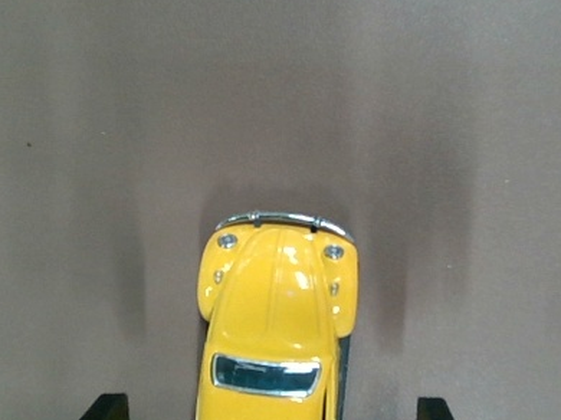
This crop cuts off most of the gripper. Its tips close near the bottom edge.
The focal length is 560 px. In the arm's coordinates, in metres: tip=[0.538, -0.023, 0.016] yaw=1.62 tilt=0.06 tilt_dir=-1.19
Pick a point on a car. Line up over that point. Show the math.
Car: pixel (269, 368)
Spot straight below the gripper: (277, 414)
Offset right in the picture ≈ 0.000 m
Offset up in the picture ≈ 0.020 m
Picture right, in the arm's axes = (cos(yaw), sin(yaw)) = (cos(1.62), sin(1.62)) = (-0.049, 0.999)
Picture up, in the arm's axes = (-sin(yaw), cos(yaw)) = (-0.999, -0.049)
Move = offset right × picture right + offset up × picture up = 0.000 × (-0.049, 0.999) + 0.020 × (-0.999, -0.049) = (-0.020, -0.001) m
Target = tip + move = (0.538, -0.023) + (-0.020, -0.001) = (0.518, -0.024) m
Length of the move = √((-0.020)² + (-0.001)²) = 0.02002 m
Lined up before the move (within 0.02 m)? 0.02002 ≥ 0.02, so no
